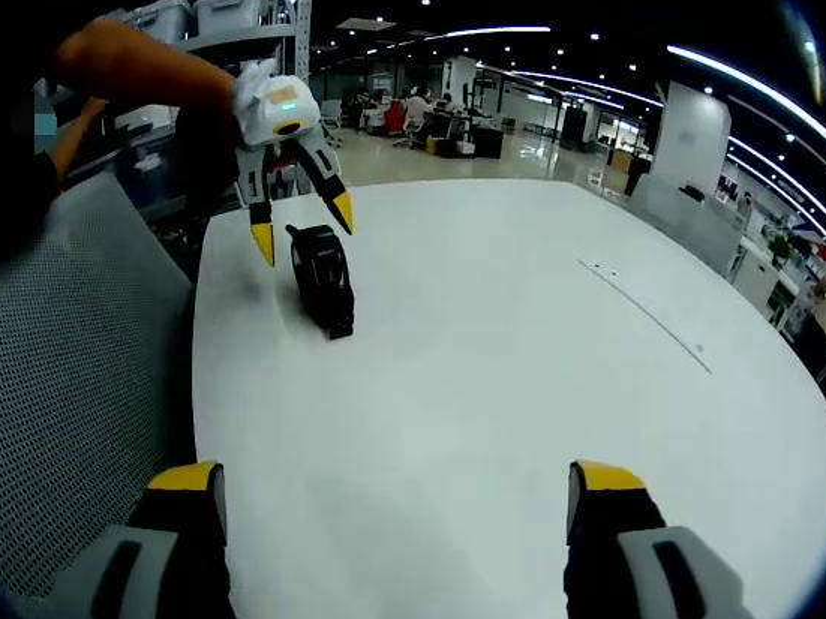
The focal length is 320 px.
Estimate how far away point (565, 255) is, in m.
0.485
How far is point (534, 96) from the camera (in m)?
4.546
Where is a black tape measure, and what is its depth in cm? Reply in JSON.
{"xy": [321, 270], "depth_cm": 29.2}
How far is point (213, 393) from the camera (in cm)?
24.3
